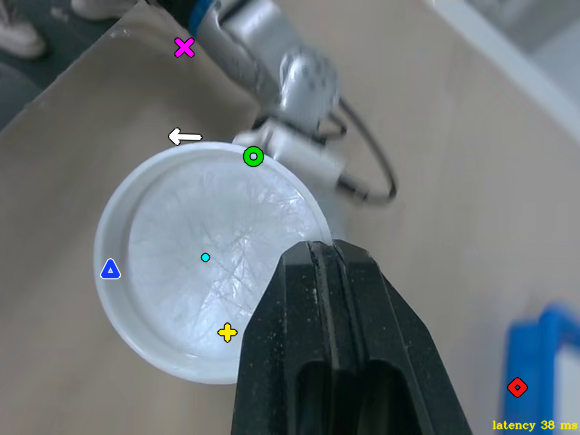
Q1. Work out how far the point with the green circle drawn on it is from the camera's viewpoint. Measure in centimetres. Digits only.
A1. 10.4

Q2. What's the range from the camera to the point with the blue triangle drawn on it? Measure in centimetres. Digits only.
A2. 10.7

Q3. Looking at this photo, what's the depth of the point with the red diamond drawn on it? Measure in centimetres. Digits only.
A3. 38.1

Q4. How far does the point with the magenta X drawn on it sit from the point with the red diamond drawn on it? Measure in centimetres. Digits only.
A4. 48.9

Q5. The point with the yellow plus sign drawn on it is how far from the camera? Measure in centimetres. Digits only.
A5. 10.9

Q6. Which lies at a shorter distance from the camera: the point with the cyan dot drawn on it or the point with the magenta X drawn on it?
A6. point with the cyan dot drawn on it

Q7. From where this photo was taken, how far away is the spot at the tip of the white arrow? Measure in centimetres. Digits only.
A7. 29.9

